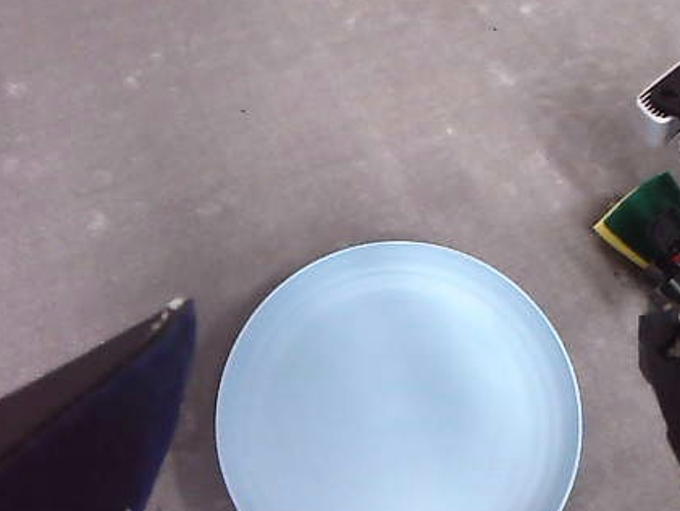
Operator: left or right for the plate at x=399, y=398
Robot: Left
Operator: In the picture from the camera on the wrist, what's the up/down difference between the plate at x=399, y=398 and the gripper's direction line (centimetres)?
Robot: 20.1 cm down
Operator: How much more must the gripper move forward for its fingers to be level with the plate at x=399, y=398 (centimetres)?
Robot: 24.1 cm
